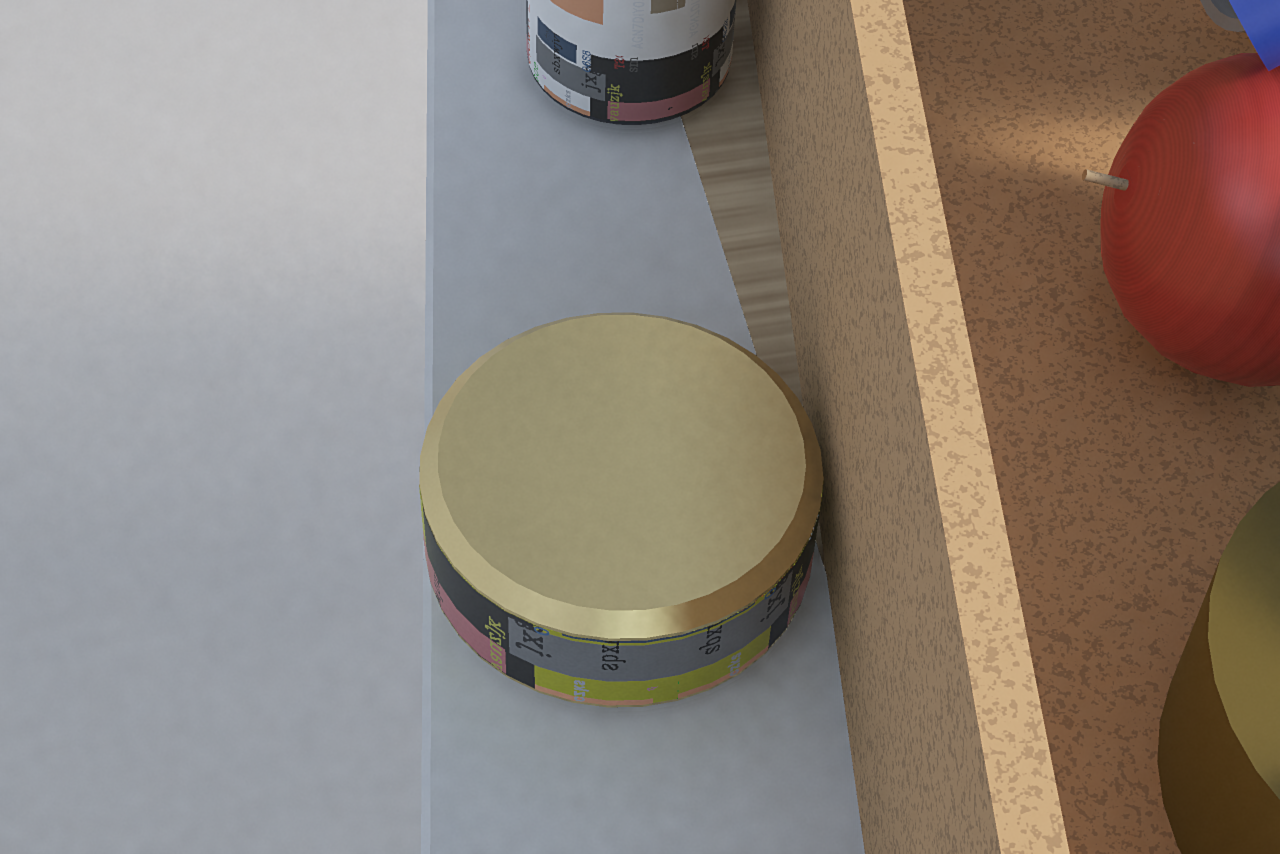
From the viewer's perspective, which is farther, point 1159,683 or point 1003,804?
point 1159,683

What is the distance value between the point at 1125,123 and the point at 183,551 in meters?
0.758

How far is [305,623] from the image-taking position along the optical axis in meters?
1.218

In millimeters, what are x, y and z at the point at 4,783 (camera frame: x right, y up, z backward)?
(-315, -177, -1157)

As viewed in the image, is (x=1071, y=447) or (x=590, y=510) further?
(x=1071, y=447)

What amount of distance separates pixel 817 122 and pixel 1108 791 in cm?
15.3

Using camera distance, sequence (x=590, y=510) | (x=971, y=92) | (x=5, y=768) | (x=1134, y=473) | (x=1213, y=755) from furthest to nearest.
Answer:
1. (x=5, y=768)
2. (x=971, y=92)
3. (x=1134, y=473)
4. (x=590, y=510)
5. (x=1213, y=755)

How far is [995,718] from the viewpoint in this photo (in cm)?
35.4

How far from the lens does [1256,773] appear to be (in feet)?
1.406

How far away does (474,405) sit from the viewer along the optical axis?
19.50 inches

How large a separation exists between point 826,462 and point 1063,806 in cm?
8.9

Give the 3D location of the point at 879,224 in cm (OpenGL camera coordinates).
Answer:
(4.4, 3.7, -42.6)

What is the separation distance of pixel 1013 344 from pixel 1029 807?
221 millimetres

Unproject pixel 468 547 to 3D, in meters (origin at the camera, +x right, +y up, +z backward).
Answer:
(-0.035, -0.024, -0.474)

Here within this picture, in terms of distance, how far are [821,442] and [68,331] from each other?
0.899 m

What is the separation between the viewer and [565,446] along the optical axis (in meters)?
0.489

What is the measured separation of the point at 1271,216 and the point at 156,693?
81.6cm

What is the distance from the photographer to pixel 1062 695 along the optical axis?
1.617ft

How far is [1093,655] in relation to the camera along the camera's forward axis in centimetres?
49.9

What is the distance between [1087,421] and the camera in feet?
1.762

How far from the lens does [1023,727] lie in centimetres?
35.3

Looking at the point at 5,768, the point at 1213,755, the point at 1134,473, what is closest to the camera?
the point at 1213,755

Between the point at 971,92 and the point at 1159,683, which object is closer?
the point at 1159,683
